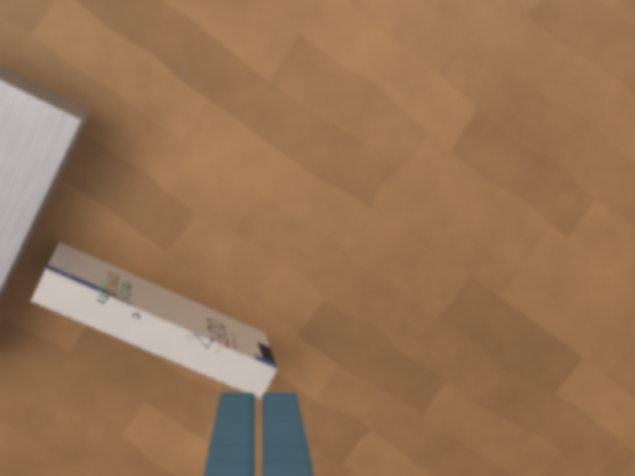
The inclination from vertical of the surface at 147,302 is 0°.
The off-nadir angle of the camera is 18°.
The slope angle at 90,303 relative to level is 0°.
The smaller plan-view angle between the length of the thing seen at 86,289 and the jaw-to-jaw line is 27°.
